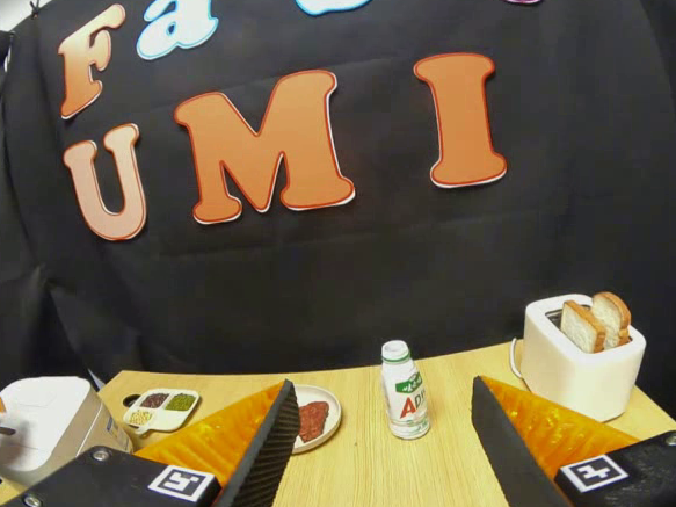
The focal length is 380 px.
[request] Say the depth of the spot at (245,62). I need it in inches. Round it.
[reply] Approx. 27in.
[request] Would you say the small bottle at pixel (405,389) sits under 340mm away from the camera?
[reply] No.
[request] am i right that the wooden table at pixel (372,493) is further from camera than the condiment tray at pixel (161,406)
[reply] No.
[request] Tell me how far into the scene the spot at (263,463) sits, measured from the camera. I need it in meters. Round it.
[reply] Approx. 0.10m.
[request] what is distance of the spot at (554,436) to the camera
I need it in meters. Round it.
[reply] Approx. 0.09m.
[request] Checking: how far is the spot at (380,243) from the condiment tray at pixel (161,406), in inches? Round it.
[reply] Approx. 25in.
